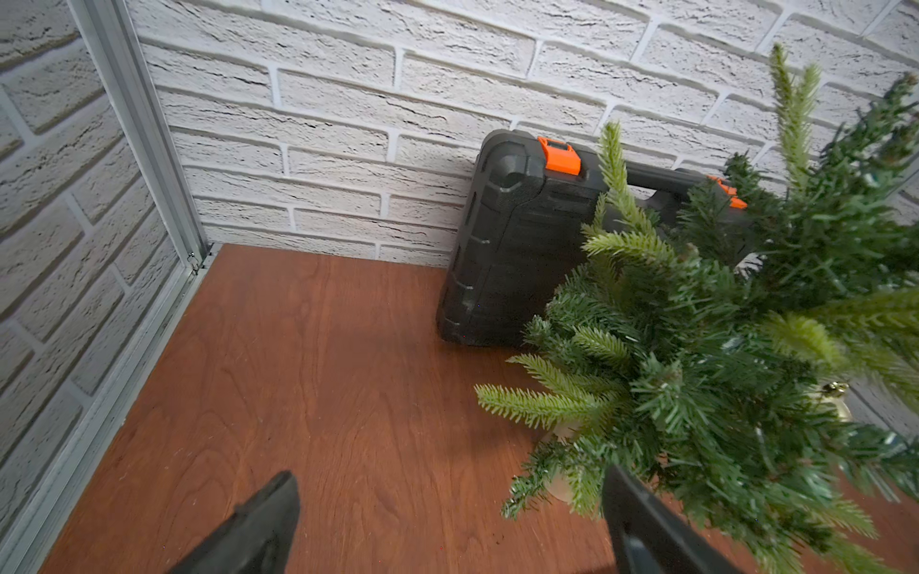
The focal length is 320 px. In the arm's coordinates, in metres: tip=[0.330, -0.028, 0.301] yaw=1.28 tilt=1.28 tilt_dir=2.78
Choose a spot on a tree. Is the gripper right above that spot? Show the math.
Tree: at (721, 347)
Spot straight below the gripper: below the image
Offset right in the image ~ 0.190 m
Offset up in the image ~ 0.097 m
Image right, in the arm's axes = (cos(yaw), sin(yaw)) = (cos(1.28), sin(1.28)) = (0.287, 0.958)
Image up, in the arm's axes = (-sin(yaw), cos(yaw)) = (-0.958, 0.287)
Move = offset right * image right + offset up * image up = 0.190 * (0.287, 0.958) + 0.097 * (-0.958, 0.287) = (-0.038, 0.210) m
Goal = tip + move = (0.330, -0.028) + (-0.038, 0.210) = (0.292, 0.182) m
Length of the move = sqrt((-0.038)**2 + 0.210**2) = 0.213 m
Lined up (within 0.02 m)? 0.213 >= 0.02, so no
